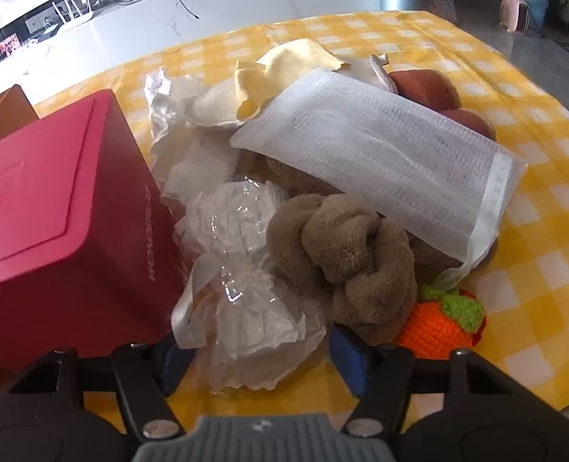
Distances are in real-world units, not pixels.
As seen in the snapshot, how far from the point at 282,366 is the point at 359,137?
4.58 inches

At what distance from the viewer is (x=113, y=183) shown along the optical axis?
0.131 m

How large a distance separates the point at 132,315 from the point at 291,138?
0.380 ft

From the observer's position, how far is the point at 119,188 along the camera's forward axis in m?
0.137

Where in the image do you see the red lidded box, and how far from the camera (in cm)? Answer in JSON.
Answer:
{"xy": [38, 231], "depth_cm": 10.2}

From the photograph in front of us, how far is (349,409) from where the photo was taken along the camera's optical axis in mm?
163

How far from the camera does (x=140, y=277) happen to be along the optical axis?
0.134m

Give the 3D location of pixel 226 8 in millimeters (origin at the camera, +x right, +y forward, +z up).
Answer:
(-246, 1342, 1025)

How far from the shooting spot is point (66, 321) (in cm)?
12.1

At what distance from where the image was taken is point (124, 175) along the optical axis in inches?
5.84

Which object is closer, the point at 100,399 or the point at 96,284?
the point at 96,284

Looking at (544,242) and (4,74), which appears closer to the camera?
(544,242)

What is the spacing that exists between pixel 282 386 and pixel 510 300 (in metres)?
0.154

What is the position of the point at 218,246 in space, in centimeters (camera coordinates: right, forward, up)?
(-3.3, 17.1, -0.8)

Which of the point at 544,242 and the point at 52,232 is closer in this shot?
the point at 52,232

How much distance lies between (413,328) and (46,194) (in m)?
0.171

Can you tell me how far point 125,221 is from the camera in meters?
0.135

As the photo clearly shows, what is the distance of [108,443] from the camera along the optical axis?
1.81 inches
